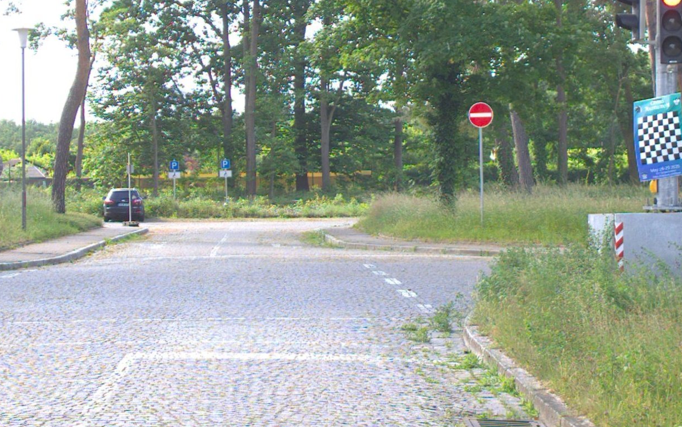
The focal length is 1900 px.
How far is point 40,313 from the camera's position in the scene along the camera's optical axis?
22.4 metres

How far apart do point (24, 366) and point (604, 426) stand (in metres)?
5.81

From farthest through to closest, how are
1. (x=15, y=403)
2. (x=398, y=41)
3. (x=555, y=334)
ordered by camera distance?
(x=398, y=41)
(x=555, y=334)
(x=15, y=403)

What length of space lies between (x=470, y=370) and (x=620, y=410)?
443 cm

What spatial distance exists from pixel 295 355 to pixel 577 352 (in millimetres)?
3248

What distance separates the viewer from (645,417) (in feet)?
36.6

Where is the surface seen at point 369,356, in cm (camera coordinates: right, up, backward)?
(26, -126, -1687)

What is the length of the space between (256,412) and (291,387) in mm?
1617

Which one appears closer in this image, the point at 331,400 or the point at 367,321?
the point at 331,400

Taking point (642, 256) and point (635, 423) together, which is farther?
point (642, 256)

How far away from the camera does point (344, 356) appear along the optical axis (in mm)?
16826

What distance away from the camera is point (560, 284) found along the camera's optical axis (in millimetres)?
16948

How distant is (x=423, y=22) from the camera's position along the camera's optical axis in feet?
155

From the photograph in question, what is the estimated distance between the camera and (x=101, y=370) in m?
15.3

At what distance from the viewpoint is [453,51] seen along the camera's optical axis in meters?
47.3

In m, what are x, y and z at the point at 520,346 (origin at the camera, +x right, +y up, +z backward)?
(1.53, -1.13, -16.25)

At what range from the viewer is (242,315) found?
69.5 ft

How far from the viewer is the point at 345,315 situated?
71.2 feet

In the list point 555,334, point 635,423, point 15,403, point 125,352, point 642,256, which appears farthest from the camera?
point 642,256

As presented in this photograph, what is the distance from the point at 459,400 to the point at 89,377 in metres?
3.00

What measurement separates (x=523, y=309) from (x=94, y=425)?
6.84 meters

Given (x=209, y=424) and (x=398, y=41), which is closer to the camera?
(x=209, y=424)

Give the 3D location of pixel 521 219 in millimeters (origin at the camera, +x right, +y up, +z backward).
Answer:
(4225, -147, -44776)
